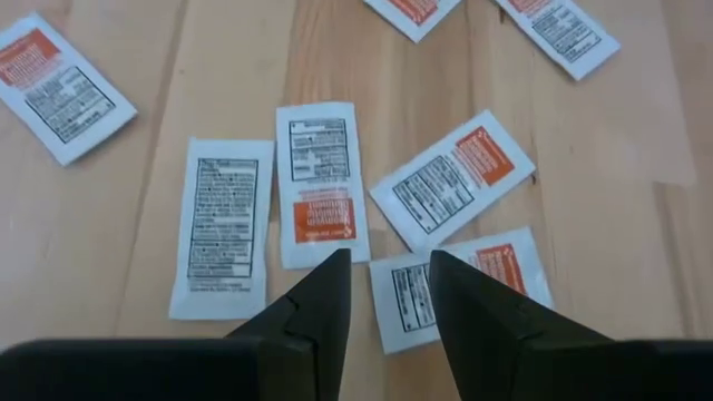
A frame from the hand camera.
1. A cursor meant for the orange-marked packet at pixel (323, 211) was placed on the white packet at pixel (70, 106) by mistake. Which direction, as seen in this photo, corrects it: left or right?
right
2. Panning a tight window horizontally from the orange-marked packet at pixel (323, 211) toward the white packet at pixel (70, 106): is that a pan to the right or left?
left
